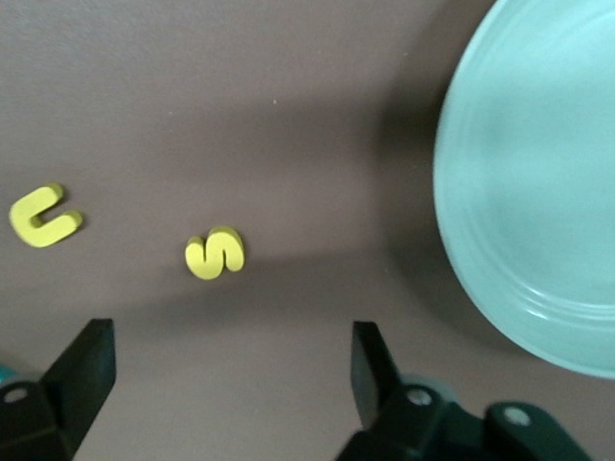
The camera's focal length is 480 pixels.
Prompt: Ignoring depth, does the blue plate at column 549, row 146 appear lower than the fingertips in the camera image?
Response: no

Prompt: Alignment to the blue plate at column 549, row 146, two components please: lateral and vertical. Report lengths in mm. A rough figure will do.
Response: 131 right, 62 up

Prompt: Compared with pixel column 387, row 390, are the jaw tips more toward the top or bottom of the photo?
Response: top

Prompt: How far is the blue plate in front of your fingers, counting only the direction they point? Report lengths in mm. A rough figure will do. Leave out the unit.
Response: 47

